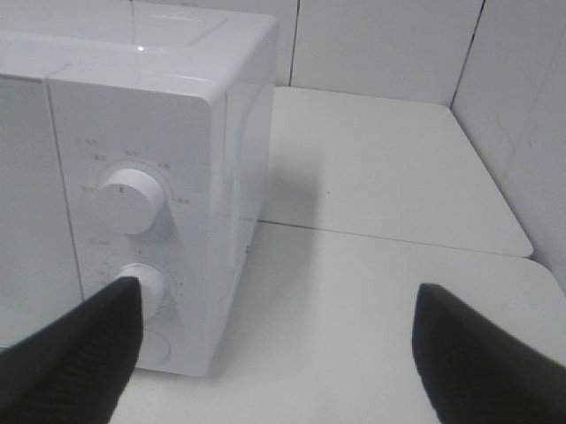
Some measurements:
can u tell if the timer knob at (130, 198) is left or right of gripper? left
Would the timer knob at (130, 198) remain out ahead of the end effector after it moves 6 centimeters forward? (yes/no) yes
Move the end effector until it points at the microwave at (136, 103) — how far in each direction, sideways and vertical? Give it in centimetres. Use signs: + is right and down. -7.8, -3.3
